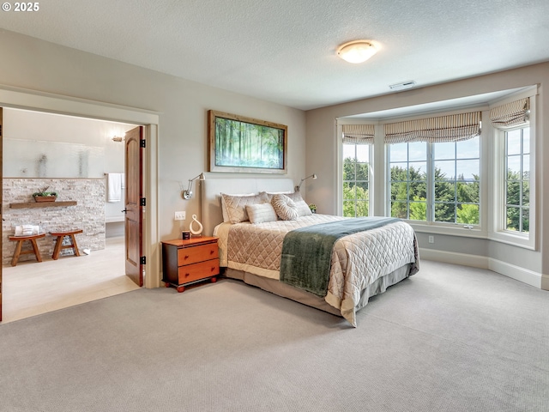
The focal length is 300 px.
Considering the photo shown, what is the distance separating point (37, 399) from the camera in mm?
1707

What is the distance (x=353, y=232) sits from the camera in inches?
120

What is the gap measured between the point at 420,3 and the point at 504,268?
356 cm

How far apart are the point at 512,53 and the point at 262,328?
3.81 meters

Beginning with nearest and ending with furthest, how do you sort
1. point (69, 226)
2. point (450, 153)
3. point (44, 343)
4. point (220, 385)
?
point (220, 385)
point (44, 343)
point (450, 153)
point (69, 226)

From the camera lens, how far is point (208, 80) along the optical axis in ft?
13.1

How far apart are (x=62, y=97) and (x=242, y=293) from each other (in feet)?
8.93

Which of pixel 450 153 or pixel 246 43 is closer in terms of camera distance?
pixel 246 43

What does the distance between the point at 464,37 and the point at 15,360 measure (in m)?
4.55

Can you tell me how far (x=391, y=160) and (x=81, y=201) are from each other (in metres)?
5.92

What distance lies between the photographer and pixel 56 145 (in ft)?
18.4

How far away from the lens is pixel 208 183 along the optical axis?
412 cm

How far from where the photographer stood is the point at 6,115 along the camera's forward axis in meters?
5.14

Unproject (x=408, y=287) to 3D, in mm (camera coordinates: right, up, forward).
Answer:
(1601, -977, 3574)

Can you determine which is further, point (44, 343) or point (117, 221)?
point (117, 221)

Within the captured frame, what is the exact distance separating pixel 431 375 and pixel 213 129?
3.65 metres

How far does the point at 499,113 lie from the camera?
409 cm

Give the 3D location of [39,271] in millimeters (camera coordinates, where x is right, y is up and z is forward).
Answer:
(-3508, -978, 4465)

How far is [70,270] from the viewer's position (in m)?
4.52

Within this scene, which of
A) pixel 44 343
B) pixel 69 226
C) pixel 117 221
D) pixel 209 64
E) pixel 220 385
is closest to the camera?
pixel 220 385

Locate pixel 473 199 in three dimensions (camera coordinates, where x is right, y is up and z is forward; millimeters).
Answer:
(3018, 98, 4555)

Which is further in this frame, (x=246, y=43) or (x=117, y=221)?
(x=117, y=221)

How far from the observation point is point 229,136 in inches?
174
